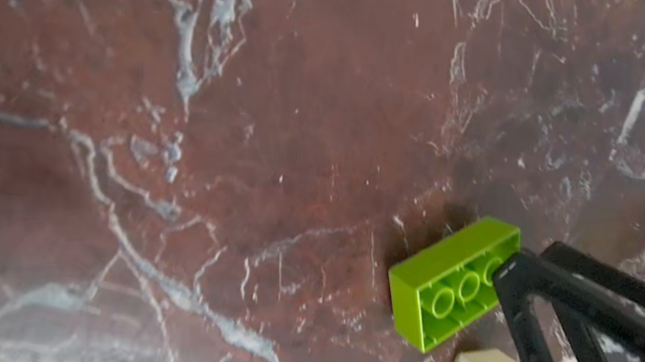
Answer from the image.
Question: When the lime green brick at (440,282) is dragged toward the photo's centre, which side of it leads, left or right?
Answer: left

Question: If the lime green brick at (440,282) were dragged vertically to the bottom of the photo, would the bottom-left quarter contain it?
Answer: no

